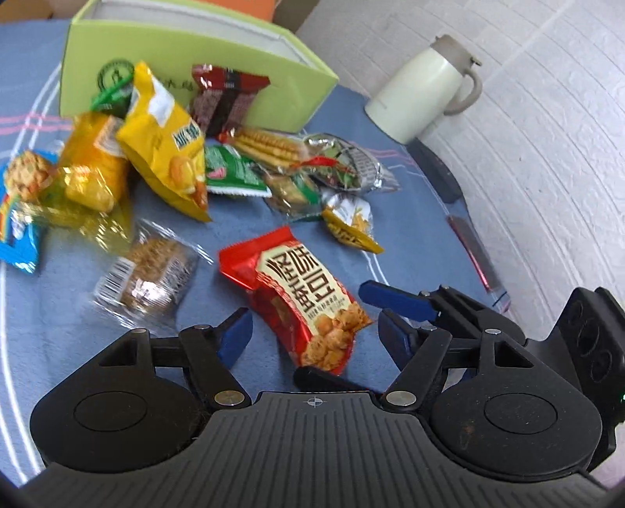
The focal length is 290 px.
1. Find how much deeper the surface at x=262, y=179 is than the red snack bag seen at x=301, y=297 in this image. Answer in cm. Leave out the unit.
7.3
2. Find how much deeper the surface at x=279, y=103 is than the dark red packet seen at x=227, y=98 in this image. Answer in cm. Leave out the unit.
7.2
3. Find how much deeper the cream thermos jug seen at x=426, y=86 is than the green box seen at x=188, y=67 in this image. Answer in cm. Leave out the unit.
29.7
4. Find how much deeper the surface at x=509, y=210 is than the surface at x=302, y=315 in this image. Answer in cm. Leave out the unit.
34.3
5. Find how much deeper the surface at x=217, y=262 is than the yellow chip bag seen at x=164, y=141 in this image. Answer in cm. Leave out the unit.
4.3
6. Find the distance between the surface at x=281, y=20 and the camera. Answer in cm. Leave out the unit.
91.3
7. Is the surface at x=390, y=113 more distant from the camera than 100 cm?
no
